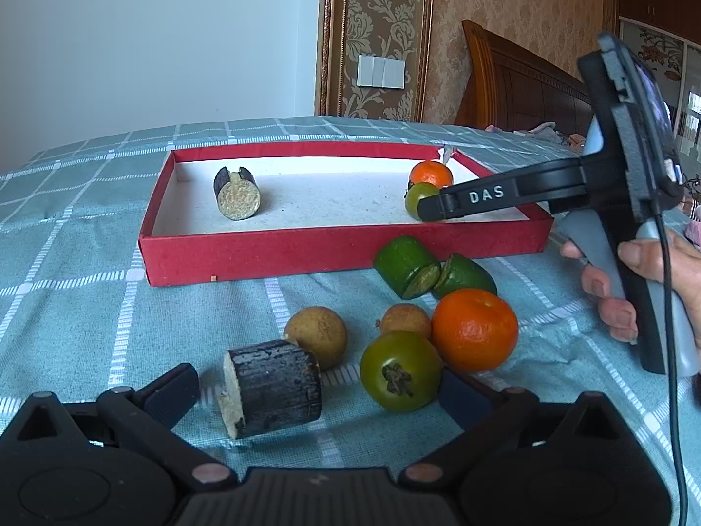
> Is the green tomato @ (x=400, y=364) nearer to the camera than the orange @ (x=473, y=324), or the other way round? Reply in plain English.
When the orange @ (x=473, y=324) and the green tomato @ (x=400, y=364) are compared by distance to the camera, the closer is the green tomato.
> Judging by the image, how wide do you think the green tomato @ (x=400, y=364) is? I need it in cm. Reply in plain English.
The span of the green tomato @ (x=400, y=364) from edge to edge is 3.2cm.
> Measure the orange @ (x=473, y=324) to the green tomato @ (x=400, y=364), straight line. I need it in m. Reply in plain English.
distance from the orange @ (x=473, y=324) to the green tomato @ (x=400, y=364) is roughly 0.047m
